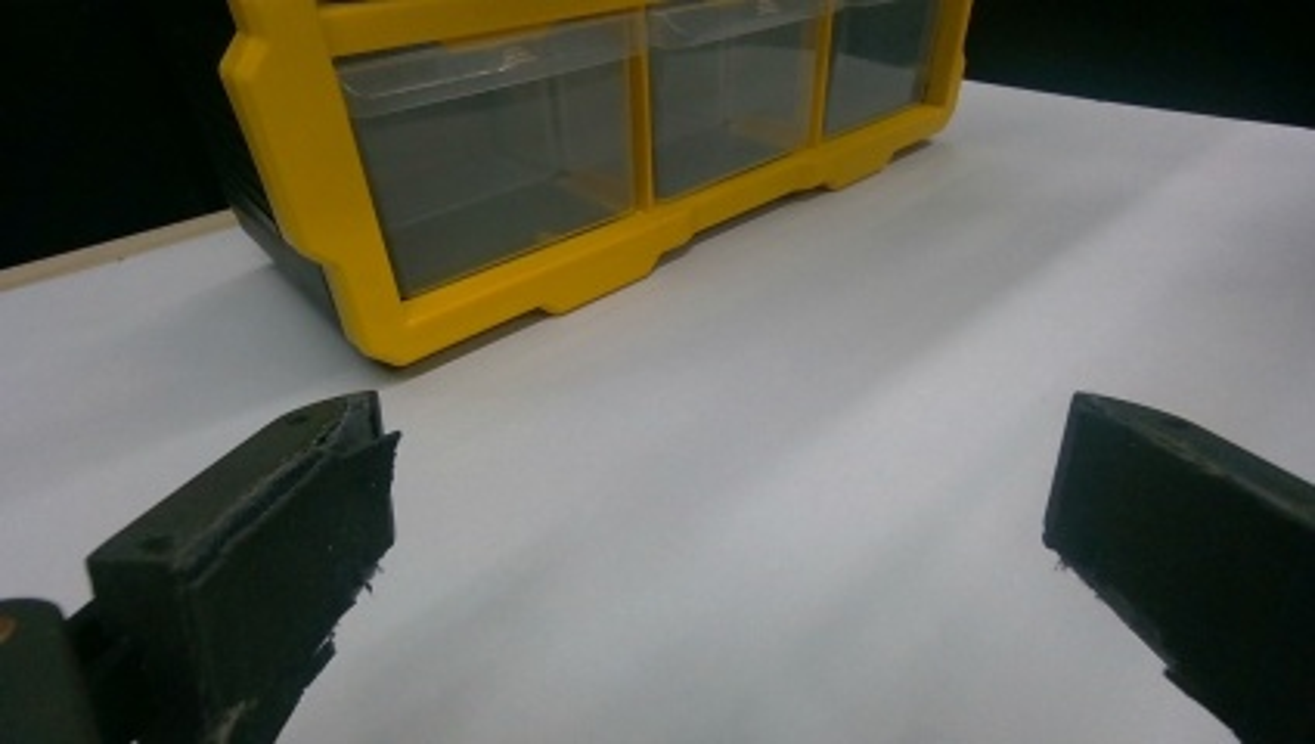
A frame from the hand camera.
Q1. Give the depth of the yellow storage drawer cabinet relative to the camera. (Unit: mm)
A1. It's about 232 millimetres away.

